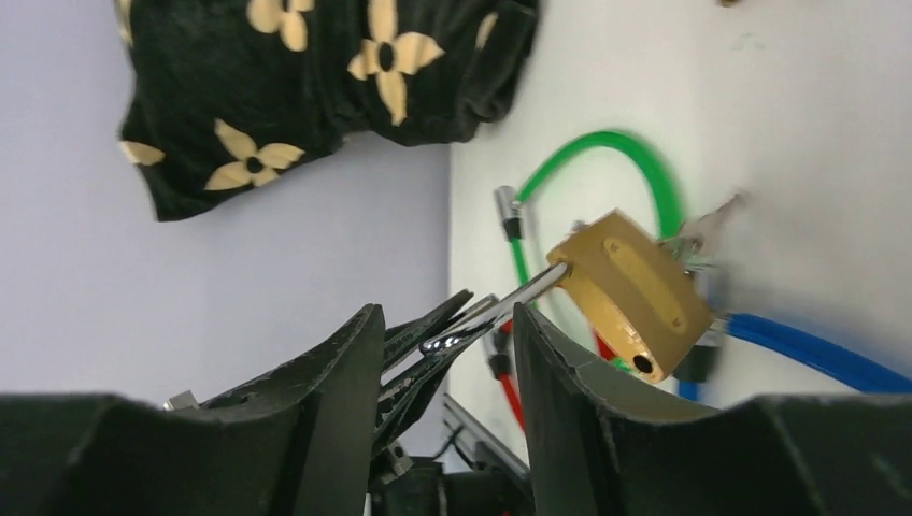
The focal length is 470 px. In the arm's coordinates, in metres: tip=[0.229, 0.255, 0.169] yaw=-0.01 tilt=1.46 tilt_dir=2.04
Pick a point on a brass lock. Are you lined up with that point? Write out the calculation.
Brass lock: at (628, 285)
Where the gripper would land if it went straight down: (830, 318)
Offset right in the picture ~ -0.017 m
Offset up in the picture ~ 0.013 m
Picture right, in the arm's axes = (cos(yaw), sin(yaw)) = (cos(-0.01), sin(-0.01)) = (1.000, -0.010)
Picture up, in the arm's axes = (-sin(yaw), cos(yaw)) = (0.010, 1.000)
Move = offset right * picture right + offset up * picture up = -0.017 * (1.000, -0.010) + 0.013 * (0.010, 1.000) = (-0.017, 0.013) m
Goal = tip + move = (0.229, 0.255) + (-0.017, 0.013) = (0.212, 0.268) m
Length of the move = sqrt((-0.017)**2 + 0.013**2) = 0.021 m
Lined up (within 0.02 m)? 0.021 >= 0.02, so no
